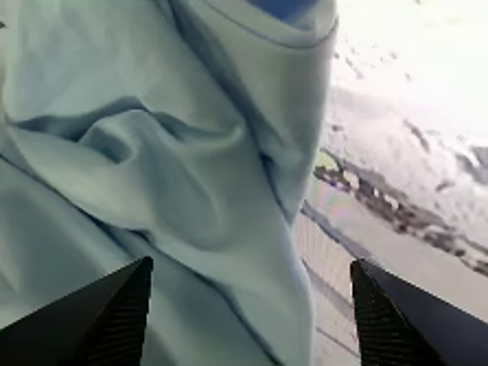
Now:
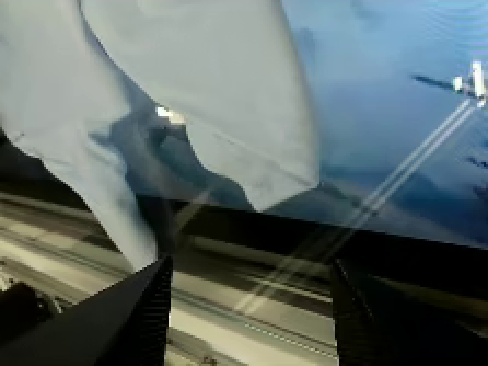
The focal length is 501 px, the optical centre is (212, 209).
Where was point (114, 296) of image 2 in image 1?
on the gripper
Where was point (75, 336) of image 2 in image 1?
on the gripper
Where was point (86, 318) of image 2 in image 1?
on the gripper
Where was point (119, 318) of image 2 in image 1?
on the gripper
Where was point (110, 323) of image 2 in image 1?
on the gripper
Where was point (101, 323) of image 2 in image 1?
on the gripper
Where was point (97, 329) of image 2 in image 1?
on the gripper
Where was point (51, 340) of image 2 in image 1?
on the gripper
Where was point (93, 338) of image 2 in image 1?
on the gripper
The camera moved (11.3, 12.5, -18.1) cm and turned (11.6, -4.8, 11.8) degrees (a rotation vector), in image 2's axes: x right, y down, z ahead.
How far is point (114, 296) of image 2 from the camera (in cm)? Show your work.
In image 1: it moves with the camera, so can't triangulate
Depth ≈ 14.1 cm
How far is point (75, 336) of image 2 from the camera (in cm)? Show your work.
In image 1: it moves with the camera, so can't triangulate
Depth ≈ 11.8 cm
